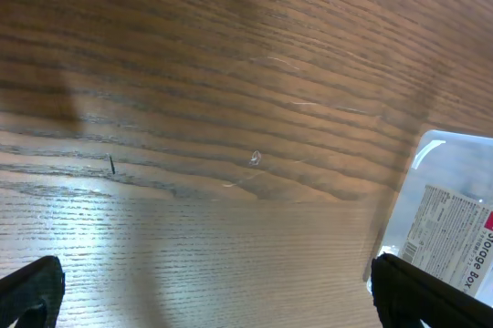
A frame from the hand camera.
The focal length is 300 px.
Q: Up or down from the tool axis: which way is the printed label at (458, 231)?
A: down
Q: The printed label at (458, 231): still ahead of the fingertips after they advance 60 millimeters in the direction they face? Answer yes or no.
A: yes
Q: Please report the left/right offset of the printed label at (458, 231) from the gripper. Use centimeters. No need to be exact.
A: right by 16 centimeters
